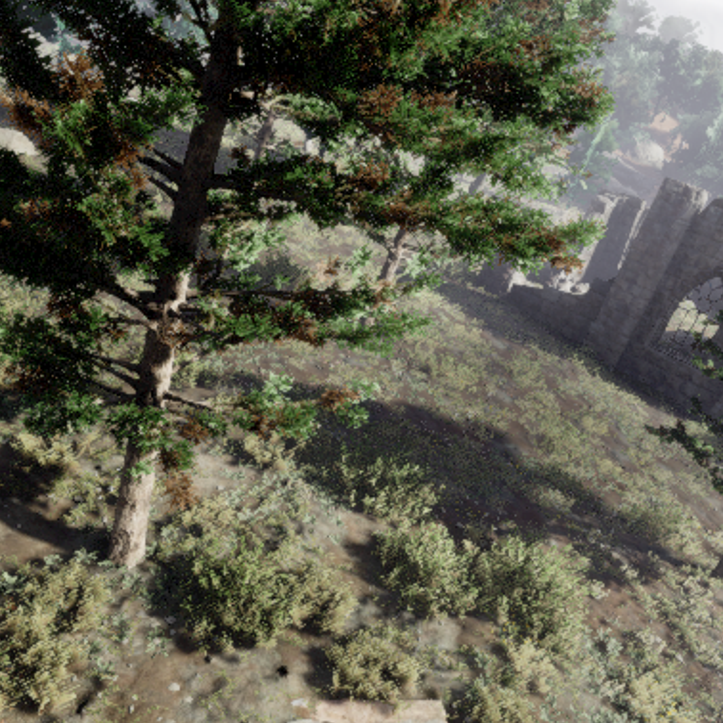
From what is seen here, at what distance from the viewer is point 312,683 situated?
662 cm

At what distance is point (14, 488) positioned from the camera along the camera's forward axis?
26.2 ft

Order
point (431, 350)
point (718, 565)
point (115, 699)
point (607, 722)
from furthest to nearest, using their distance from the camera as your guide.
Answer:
point (431, 350) > point (718, 565) > point (607, 722) > point (115, 699)

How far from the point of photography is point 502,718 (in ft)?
21.7

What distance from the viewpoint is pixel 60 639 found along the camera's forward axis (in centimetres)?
625

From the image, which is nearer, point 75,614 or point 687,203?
point 75,614

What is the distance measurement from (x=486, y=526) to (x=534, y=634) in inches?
99.1

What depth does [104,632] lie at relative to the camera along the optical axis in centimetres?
655

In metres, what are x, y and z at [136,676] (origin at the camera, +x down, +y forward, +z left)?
(3.25, 6.16, 2.29)

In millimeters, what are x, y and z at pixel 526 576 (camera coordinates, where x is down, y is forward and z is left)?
(3088, 8320, -2376)

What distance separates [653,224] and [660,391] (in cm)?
548

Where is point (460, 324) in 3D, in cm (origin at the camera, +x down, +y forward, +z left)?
(-111, 1968, -324)

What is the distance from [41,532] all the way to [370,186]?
587 cm

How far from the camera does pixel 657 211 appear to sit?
777 inches

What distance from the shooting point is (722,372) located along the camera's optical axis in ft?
38.5

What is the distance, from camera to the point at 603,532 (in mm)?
11296

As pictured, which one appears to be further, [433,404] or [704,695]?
[433,404]

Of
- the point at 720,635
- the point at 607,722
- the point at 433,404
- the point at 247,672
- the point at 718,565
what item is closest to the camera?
the point at 247,672

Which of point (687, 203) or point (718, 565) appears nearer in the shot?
point (718, 565)

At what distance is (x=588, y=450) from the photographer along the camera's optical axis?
14078mm

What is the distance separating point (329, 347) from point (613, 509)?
748 cm

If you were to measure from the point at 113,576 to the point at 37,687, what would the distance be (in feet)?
5.21

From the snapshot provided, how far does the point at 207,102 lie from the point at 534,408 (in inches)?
462
